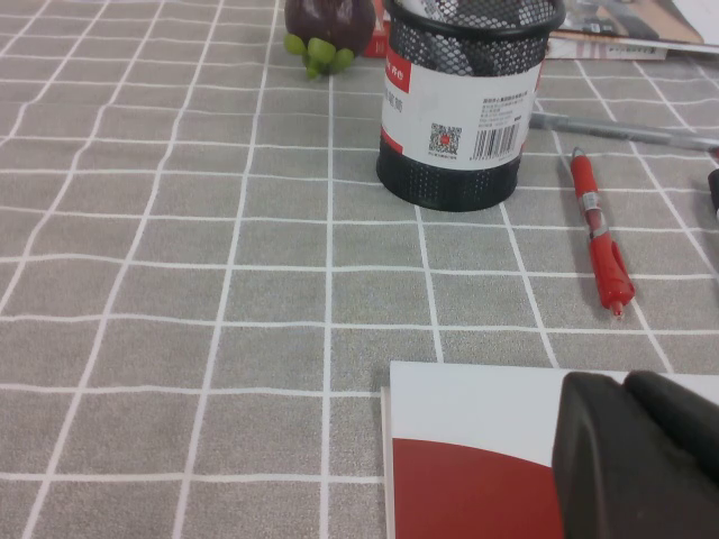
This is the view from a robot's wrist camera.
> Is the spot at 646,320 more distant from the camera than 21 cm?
yes
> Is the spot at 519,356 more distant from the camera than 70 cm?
no
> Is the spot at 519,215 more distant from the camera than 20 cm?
yes
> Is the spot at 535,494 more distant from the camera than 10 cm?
yes
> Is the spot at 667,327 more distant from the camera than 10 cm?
yes
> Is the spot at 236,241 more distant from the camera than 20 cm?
yes
